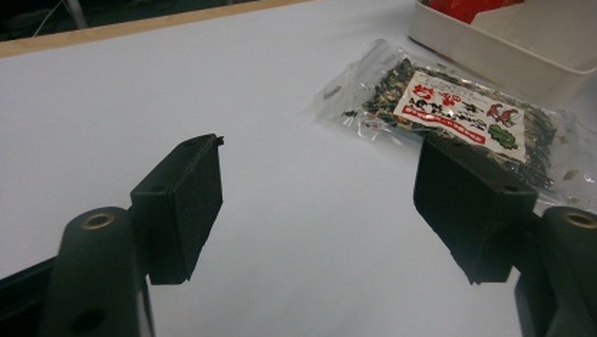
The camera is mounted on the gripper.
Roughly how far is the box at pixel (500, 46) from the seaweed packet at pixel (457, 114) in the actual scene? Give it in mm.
126 mm
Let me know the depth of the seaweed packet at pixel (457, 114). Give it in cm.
30 cm
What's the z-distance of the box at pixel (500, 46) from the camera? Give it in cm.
35 cm
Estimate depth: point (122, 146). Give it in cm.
24 cm
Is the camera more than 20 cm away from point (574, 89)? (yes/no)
yes
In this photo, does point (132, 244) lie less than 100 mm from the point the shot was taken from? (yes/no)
yes
